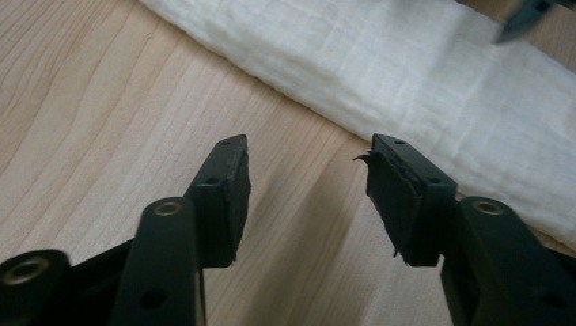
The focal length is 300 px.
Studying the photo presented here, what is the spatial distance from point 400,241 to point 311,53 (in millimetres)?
86

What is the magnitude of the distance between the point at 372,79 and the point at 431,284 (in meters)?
0.087

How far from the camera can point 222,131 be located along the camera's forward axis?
13.0 centimetres

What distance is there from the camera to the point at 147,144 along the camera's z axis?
12.6 centimetres

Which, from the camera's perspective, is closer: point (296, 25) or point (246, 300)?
point (246, 300)

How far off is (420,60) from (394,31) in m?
0.018

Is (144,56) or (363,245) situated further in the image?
(144,56)

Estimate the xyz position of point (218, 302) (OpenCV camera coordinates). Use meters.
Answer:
(-0.026, 0.051, 0.108)

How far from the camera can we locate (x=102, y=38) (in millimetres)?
143

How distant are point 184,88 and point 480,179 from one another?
134 millimetres

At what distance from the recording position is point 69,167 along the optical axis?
0.122 meters

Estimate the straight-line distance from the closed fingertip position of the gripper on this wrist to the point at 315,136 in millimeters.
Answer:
24

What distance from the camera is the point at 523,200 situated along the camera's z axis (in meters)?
0.122

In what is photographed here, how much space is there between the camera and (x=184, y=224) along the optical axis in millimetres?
66

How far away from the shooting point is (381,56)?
131mm

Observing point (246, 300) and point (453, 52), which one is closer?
point (246, 300)

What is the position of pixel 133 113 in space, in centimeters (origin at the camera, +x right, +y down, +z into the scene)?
(-6.9, -2.2, 13.1)

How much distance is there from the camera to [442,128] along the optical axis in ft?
0.409

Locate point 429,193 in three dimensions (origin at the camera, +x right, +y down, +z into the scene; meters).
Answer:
(0.034, 0.007, 0.070)

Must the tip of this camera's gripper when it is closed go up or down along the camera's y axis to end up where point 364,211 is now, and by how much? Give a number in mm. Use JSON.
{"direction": "down", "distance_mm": 18}

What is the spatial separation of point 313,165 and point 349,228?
0.030 m

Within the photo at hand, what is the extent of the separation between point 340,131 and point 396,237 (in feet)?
0.204

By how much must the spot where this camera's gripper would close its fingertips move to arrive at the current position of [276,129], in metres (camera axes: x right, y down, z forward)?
(-0.015, -0.017, 0.020)

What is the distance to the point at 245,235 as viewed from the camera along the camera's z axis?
117 millimetres

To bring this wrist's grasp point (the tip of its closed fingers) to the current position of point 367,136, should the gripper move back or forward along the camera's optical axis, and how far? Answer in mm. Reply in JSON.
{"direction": "forward", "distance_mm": 18}
